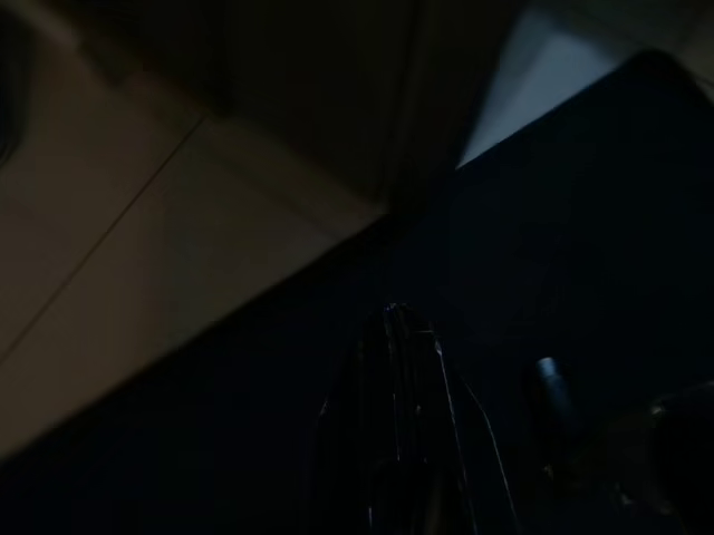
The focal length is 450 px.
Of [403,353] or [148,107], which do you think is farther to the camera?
[148,107]

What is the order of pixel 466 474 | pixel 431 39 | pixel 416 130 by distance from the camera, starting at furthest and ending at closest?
pixel 416 130 → pixel 431 39 → pixel 466 474

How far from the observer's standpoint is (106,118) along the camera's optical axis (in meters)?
0.795

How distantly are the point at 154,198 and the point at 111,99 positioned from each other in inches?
8.39

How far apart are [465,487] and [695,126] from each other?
3.172 ft

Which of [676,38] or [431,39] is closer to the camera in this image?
[431,39]

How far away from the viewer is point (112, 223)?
2.491 feet

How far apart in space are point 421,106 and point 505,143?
1.259 ft

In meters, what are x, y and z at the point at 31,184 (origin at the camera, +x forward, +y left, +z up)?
(0.781, 0.576, 0.154)

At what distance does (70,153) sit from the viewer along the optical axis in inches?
31.00

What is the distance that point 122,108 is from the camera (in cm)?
79.7

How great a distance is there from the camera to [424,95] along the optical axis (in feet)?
1.323

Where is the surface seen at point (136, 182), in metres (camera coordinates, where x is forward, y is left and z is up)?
(0.772, 0.385, 0.155)

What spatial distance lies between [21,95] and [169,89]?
10.67 inches

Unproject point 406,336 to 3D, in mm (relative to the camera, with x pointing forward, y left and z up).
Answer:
(81, -9, -12)

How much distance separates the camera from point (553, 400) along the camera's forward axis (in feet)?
1.880

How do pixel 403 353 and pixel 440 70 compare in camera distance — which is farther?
pixel 440 70

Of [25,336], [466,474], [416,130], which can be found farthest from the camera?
[25,336]

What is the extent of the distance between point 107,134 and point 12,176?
18.3cm

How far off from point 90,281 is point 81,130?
27.9 centimetres

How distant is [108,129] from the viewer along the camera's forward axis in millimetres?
791

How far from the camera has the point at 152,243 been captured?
750 millimetres

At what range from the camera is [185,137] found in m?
0.784
